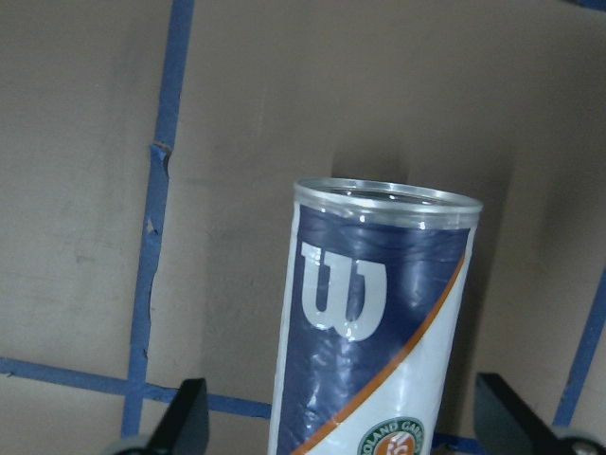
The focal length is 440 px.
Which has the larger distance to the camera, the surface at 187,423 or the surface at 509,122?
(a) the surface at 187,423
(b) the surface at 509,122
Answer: (b)
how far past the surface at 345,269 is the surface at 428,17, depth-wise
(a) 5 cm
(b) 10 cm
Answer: (a)
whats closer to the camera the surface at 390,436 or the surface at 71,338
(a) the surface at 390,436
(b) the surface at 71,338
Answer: (a)
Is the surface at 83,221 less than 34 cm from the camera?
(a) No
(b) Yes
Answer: (b)
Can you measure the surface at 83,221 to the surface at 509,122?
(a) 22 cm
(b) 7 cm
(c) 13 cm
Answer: (a)
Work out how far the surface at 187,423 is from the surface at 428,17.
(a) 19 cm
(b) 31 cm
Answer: (a)
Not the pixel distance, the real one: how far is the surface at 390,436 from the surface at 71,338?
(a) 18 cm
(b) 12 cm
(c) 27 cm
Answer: (a)
